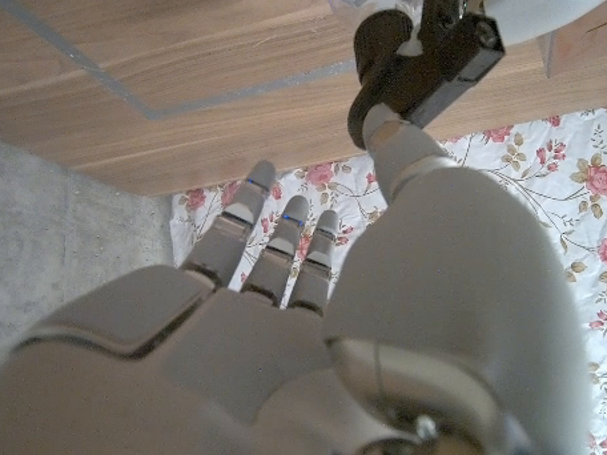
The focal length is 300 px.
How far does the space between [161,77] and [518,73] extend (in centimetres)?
49.1

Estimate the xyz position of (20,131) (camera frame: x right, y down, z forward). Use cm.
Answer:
(-38.8, -12.2, 45.8)

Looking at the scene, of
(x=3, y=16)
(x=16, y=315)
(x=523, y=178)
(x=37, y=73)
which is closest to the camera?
(x=3, y=16)

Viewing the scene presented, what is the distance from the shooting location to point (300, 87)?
1.357ft

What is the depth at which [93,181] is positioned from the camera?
0.618 metres

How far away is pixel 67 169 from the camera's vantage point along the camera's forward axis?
1.864 ft

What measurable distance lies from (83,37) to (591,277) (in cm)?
81.5

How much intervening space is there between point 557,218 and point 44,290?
35.35 inches

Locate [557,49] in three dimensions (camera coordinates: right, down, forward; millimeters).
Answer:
(225, -145, 247)

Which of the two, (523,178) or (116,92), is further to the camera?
(523,178)

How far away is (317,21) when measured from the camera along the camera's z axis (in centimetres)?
32.2

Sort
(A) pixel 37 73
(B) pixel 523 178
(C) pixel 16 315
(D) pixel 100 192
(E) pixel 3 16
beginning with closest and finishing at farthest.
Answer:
(E) pixel 3 16, (A) pixel 37 73, (C) pixel 16 315, (B) pixel 523 178, (D) pixel 100 192

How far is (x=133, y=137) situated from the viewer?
49.4 centimetres

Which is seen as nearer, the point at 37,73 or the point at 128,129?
the point at 37,73

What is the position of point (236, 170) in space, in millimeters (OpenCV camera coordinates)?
(-136, -108, 639)

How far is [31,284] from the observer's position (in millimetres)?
487

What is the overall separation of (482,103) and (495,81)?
0.052 meters

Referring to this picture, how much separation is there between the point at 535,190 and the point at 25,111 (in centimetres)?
82.0

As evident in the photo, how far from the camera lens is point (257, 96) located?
0.426m

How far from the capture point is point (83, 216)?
0.585m

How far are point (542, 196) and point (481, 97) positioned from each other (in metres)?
0.236

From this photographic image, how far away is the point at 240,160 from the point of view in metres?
0.596

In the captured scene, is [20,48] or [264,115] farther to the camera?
[264,115]
